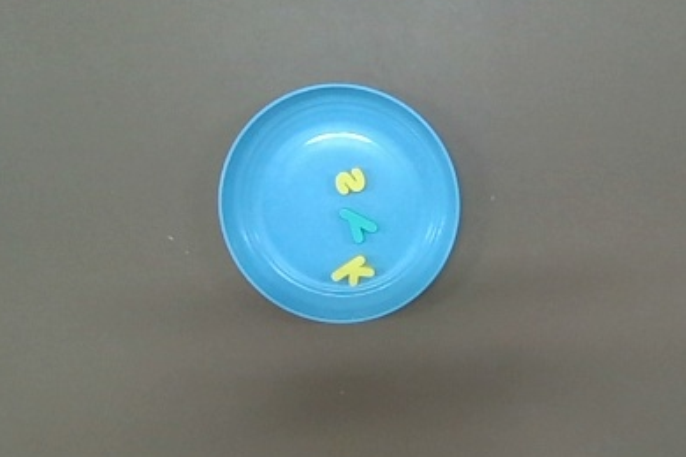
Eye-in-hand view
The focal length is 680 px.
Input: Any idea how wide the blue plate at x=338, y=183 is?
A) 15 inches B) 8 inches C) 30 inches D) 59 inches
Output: B) 8 inches
